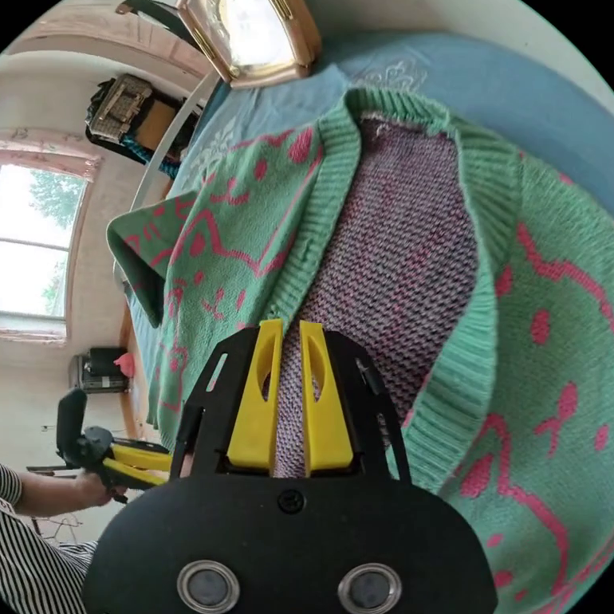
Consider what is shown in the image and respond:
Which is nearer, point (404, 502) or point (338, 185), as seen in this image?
point (404, 502)

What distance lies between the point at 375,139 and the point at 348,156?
4.1 centimetres

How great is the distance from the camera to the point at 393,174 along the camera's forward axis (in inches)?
8.45

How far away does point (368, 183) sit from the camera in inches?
9.14

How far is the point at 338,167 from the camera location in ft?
0.823

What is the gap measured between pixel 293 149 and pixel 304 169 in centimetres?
3.8

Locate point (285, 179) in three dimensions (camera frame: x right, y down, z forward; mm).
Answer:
(-28, -180, 289)

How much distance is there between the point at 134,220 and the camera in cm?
40.8

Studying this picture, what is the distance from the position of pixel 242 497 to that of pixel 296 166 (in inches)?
13.41

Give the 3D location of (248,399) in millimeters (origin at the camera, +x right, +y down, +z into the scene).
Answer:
(-20, 32, 71)

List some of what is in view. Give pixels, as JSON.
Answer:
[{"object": "bedcover", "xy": [545, 100]}]

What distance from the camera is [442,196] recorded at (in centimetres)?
18.0

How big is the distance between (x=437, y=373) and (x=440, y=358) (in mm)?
12

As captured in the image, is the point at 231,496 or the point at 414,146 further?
the point at 414,146

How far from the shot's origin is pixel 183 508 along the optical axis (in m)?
0.034

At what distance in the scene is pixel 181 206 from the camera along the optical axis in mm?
444

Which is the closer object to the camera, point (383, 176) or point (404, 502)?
point (404, 502)

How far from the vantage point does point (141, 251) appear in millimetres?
419
